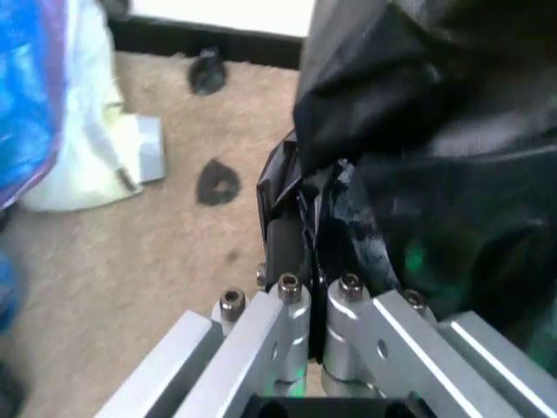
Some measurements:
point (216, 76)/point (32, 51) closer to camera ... point (32, 51)
